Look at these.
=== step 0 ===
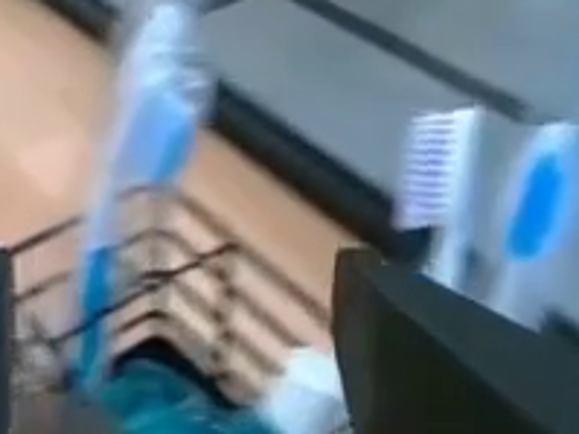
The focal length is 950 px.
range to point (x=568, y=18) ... 2314 mm
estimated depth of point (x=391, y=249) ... 448 mm
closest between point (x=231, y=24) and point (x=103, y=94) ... Point (x=103, y=94)
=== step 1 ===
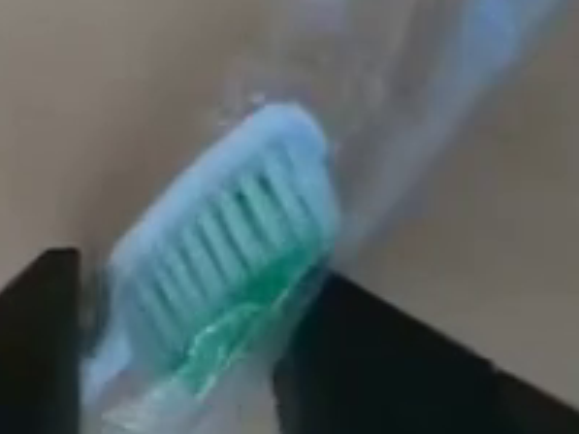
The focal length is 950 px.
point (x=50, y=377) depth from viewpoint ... 75 mm
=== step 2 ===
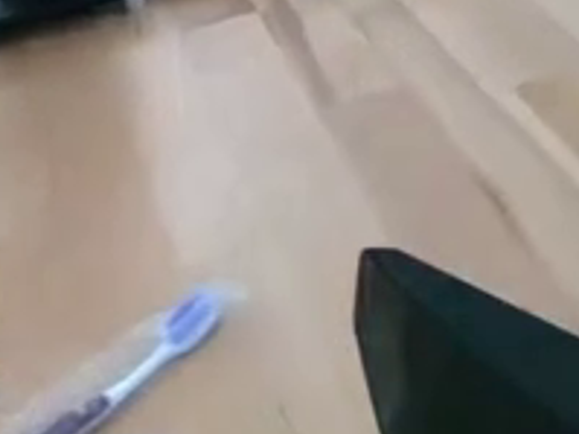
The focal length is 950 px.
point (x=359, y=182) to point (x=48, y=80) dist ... 206 mm
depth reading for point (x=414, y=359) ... 98 mm
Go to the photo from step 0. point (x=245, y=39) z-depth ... 2153 mm
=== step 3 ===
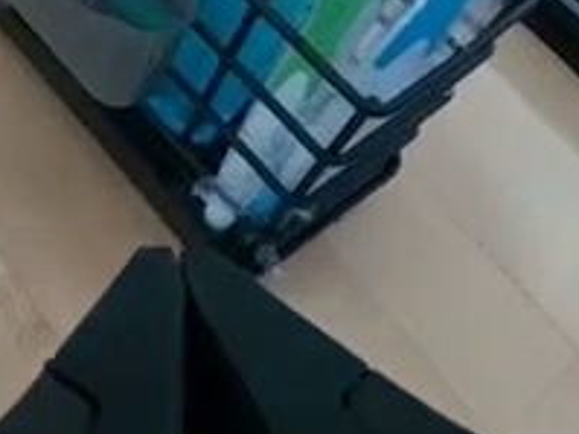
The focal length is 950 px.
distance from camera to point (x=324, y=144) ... 247 mm
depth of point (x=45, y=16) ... 241 mm
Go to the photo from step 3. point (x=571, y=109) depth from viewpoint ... 392 mm
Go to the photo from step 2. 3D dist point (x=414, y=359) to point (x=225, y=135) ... 407 mm
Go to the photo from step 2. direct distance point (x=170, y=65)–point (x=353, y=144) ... 130 mm
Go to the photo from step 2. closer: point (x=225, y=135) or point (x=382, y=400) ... Point (x=382, y=400)
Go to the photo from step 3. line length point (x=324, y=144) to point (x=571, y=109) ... 177 mm
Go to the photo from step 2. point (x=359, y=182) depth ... 467 mm
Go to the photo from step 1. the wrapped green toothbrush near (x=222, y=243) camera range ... 90 mm
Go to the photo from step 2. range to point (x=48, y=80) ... 552 mm
